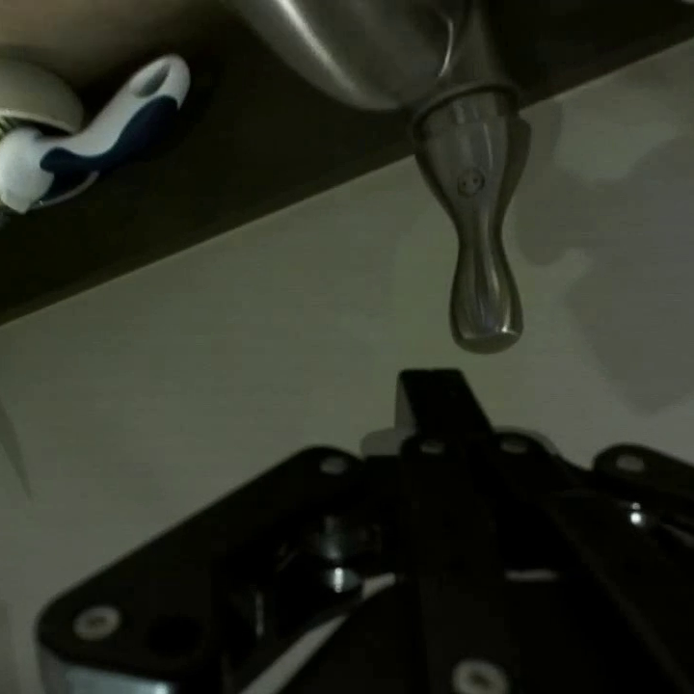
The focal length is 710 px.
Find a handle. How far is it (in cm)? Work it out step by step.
Position in the image: (134, 119)
Opposite edges: (55, 172), (189, 74)
Size in pixels = sqrt((189 - 55)^2 + (172 - 74)^2) = 166 px
Actual size ≈ 10.1 cm
Distance from the camera = focal length * actual size / size in pixels = 710 * 10.1 / 166 = 43.2 cm
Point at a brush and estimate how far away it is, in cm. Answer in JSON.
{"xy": [10, 160], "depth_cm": 42.4}
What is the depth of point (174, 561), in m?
0.096
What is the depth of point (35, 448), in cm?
54.5
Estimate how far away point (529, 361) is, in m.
0.386
